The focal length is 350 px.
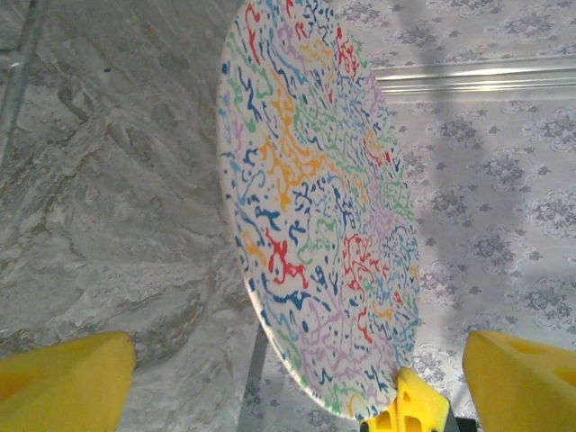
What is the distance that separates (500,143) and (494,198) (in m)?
0.081

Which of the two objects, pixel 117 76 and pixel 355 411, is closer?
pixel 355 411

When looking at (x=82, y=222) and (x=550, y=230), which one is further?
(x=550, y=230)

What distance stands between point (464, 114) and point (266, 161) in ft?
1.607

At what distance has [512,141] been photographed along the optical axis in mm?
493

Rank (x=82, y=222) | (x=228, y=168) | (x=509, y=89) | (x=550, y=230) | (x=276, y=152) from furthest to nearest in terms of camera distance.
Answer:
(x=509, y=89) → (x=550, y=230) → (x=82, y=222) → (x=276, y=152) → (x=228, y=168)

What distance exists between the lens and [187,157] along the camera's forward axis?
13.64 inches

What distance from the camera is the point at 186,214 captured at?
0.354 metres

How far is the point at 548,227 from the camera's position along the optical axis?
0.453 metres

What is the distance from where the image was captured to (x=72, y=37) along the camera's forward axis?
0.781ft

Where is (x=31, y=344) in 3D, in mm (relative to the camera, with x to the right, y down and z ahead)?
(-178, 87, 237)

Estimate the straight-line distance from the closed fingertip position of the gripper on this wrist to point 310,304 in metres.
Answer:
0.063

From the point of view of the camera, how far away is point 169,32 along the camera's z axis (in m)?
0.309

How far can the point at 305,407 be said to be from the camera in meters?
0.535

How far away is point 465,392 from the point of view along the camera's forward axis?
453mm

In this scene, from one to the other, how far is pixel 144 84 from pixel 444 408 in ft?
1.060

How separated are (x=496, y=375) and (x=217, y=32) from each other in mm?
384

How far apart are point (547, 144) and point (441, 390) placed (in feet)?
1.184

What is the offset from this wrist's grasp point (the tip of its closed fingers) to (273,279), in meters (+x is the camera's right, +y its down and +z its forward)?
(-0.009, -0.011, 0.042)

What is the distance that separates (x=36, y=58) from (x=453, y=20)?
0.446 m

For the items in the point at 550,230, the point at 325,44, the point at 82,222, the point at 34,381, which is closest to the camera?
the point at 34,381

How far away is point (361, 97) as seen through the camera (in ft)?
0.823

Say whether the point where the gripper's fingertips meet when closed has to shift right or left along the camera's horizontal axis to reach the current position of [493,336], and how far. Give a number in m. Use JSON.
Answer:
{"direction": "right", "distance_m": 0.046}

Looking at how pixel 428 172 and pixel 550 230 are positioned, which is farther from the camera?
pixel 428 172

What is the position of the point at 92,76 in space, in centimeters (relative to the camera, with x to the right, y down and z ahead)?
(-14.5, -10.1, 25.3)

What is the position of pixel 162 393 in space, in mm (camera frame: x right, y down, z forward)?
(-131, 178, 352)

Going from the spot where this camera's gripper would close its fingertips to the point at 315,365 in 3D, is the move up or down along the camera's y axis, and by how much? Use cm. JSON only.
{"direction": "down", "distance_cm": 2.7}
